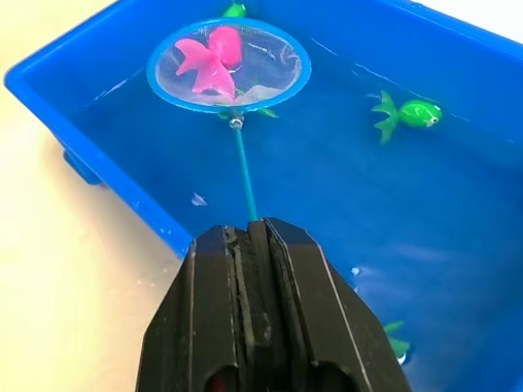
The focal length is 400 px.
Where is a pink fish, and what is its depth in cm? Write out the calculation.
Location: (212, 61)
Opposite edges: (182, 63), (239, 63)
Apparent size = 239 − 182 = 57 px
True size ≈ 3.4 cm
Depth = focal length × true size / apparent size = 400 × 3.4 / 57 = 23.9 cm
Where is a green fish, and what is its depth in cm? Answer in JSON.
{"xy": [416, 112], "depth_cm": 23.5}
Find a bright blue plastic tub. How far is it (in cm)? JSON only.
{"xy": [434, 220], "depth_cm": 21.3}
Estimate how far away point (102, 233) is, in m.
0.250
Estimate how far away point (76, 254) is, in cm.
24.8
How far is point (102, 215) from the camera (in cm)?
25.5
